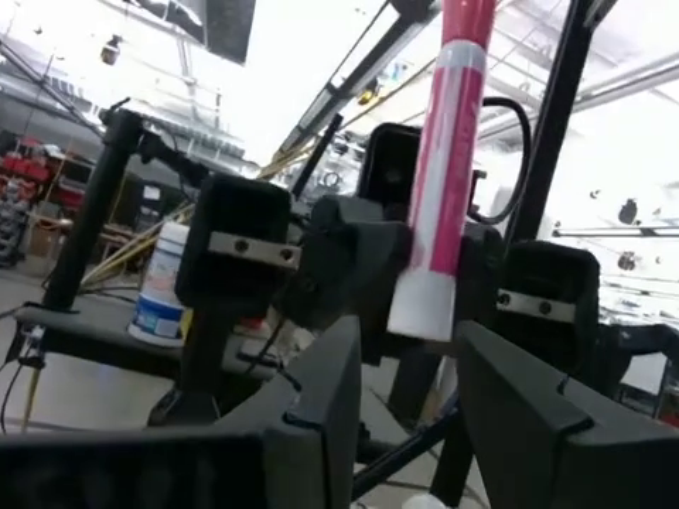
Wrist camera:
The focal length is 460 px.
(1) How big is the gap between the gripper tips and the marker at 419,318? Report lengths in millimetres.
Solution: 19 millimetres
